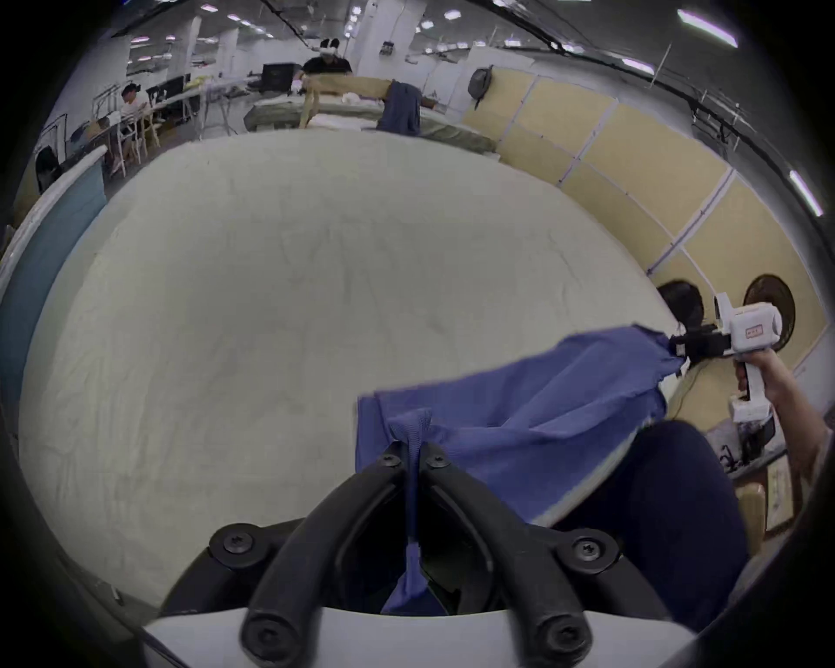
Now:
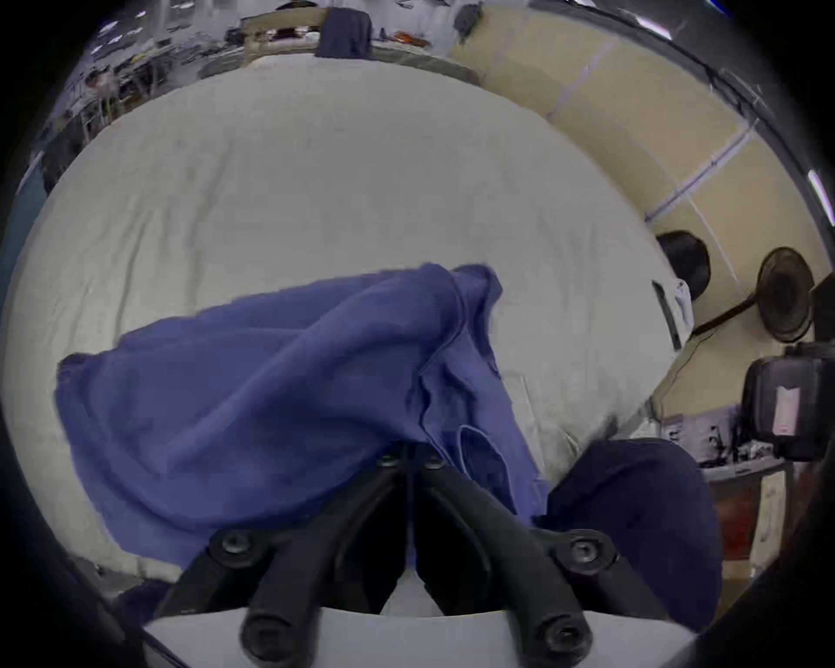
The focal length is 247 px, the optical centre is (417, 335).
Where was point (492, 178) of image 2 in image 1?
[566, 283]
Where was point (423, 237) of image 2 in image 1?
[555, 330]
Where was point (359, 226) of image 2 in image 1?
[531, 324]
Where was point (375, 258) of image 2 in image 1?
[544, 343]
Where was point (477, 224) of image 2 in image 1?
[571, 320]
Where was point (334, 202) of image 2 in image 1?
[514, 307]
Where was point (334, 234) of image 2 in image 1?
[523, 328]
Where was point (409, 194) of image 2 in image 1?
[541, 302]
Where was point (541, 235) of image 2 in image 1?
[595, 321]
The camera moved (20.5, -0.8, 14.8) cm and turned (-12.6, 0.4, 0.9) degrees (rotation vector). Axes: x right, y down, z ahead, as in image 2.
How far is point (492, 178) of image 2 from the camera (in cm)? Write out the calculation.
In image 1: (566, 283)
Lens distortion: too large to triangulate
Estimated depth ≈ 26.0 cm
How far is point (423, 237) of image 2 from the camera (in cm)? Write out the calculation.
In image 1: (555, 330)
Lens distortion: too large to triangulate
Estimated depth ≈ 18.7 cm
